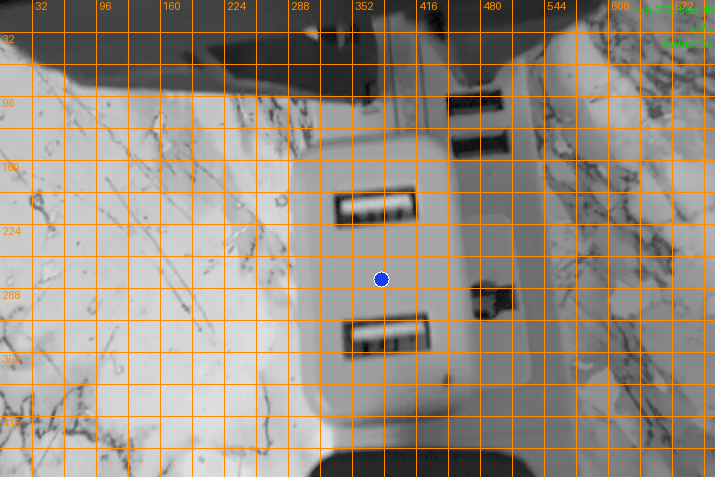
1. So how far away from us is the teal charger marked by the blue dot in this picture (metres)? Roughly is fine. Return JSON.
{"estimate_m": 0.11}
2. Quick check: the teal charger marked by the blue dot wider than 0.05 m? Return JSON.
{"estimate": false}
